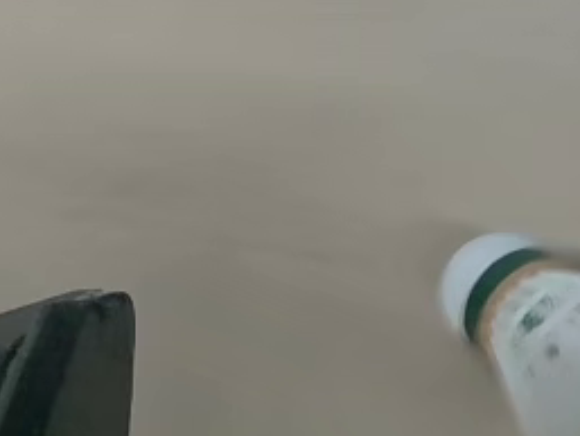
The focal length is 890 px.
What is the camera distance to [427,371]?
0.19m

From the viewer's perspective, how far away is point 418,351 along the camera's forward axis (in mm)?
198

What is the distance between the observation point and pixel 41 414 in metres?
0.07

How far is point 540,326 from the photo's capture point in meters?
0.17

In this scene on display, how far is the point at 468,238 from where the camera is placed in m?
0.21

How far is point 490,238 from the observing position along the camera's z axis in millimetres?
208
